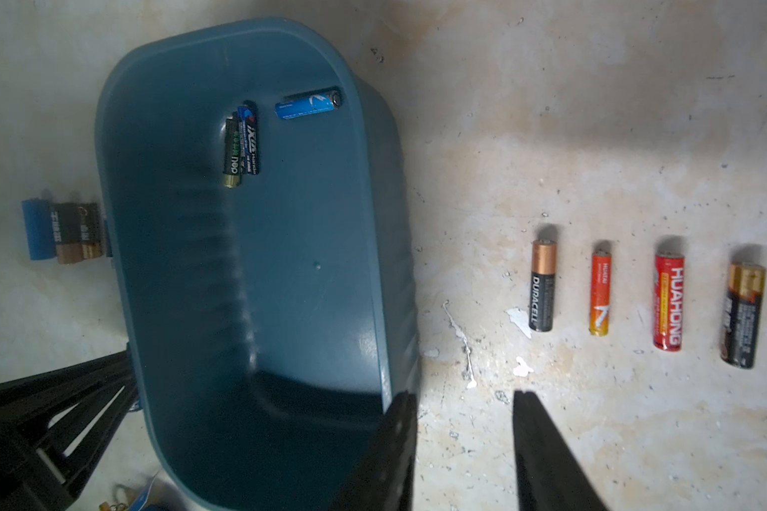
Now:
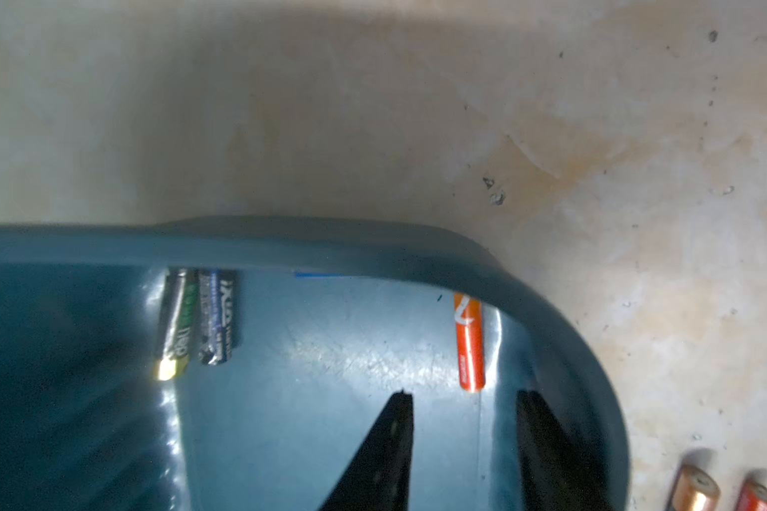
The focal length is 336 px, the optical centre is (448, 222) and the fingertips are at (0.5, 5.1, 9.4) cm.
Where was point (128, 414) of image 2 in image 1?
[214, 208]
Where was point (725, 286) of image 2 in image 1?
[536, 90]
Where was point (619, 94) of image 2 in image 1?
out of view
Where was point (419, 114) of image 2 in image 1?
[333, 20]
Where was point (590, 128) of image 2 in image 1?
[424, 3]
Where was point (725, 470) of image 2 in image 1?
[574, 241]
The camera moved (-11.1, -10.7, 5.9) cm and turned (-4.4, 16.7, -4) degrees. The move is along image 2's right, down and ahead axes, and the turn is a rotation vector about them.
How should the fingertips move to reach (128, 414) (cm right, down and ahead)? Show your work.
In image 1: (214, 208)
Lens distortion: small
Corrected for the turn = (214, 208) rotated by (4.4, -16.7, 4) degrees = (24, 147)
Parallax in y = 147 − 414 = -267 px
Pixels from centre = 147 − 222 = -75 px
Depth = (focal length × move down − pixels from centre × move ahead) / parallax = (336 × (-10.7) − (-75) × 5.9) / (-267) = (-3595.2 − (-442.5)) / (-267) = -3152.7 / (-267) = 11.8 cm
Right of the camera ≈ -11.3 cm
Down from the camera ≈ 6.3 cm
Offset = (right, down, depth) − fingertips = (-11.3, 6.3, 11.8) − (0.5, 5.1, 9.4) = (-11.8, 1.2, 2.4) cm
Is that point where the fingertips would close? no
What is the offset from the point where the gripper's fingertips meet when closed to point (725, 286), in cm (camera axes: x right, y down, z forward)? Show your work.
In image 1: (536, 90)
Lens distortion: small
Corrected for the turn = (536, 90) rotated by (4.4, -16.7, 4) degrees = (447, 68)
Parallax in x = 447 − 725 = -278 px
Pixels from centre = 447 − 448 = -1 px
Depth = (focal length × move right − pixels from centre × move ahead) / parallax = (336 × (-11.1) − (-1) × 5.9) / (-278) = (-3729.6 − (-5.9)) / (-278) = -3723.7 / (-278) = 13.4 cm
Right of the camera ≈ 11.1 cm
Down from the camera ≈ 2.4 cm
Offset = (right, down, depth) − fingertips = (11.1, 2.4, 13.4) − (0.5, 5.1, 9.4) = (10.6, -2.7, 4.0) cm
Is that point where the fingertips would close? no
